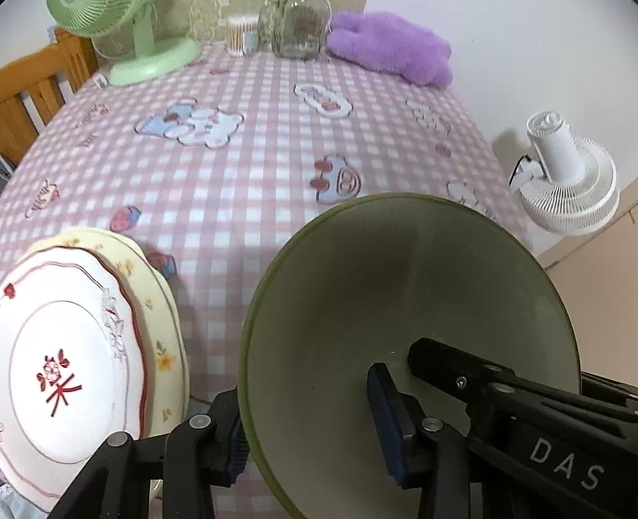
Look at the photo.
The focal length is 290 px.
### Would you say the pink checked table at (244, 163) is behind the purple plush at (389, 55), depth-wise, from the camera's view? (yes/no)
no

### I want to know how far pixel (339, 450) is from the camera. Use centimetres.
Pixel (339, 450) sits about 9.0 centimetres away.

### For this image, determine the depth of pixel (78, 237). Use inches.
6.0 inches.

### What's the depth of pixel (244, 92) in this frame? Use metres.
Its depth is about 0.323 metres.

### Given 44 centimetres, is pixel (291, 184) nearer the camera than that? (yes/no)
yes

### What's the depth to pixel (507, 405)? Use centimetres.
Maybe 5.2 centimetres.

